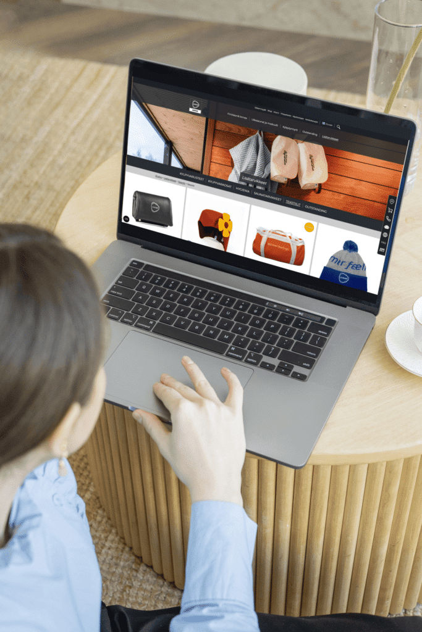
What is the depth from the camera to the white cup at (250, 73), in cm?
129.8
